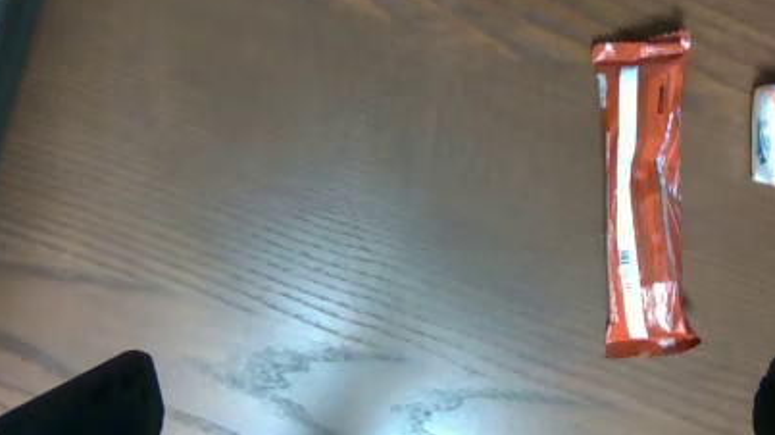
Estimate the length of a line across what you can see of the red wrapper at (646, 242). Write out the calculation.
Actual size ~ 17.8 cm
Edges: (641, 42), (650, 354)
Size in the image = sqrt((650 - 641)**2 + (354 - 42)**2) = 312 px
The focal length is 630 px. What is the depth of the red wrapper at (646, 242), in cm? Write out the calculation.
Depth = focal length * actual size / size in the image = 630 * 17.8 / 312 = 35.9 cm
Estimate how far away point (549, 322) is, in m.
0.36
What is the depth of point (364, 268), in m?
0.36
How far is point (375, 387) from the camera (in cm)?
36.6
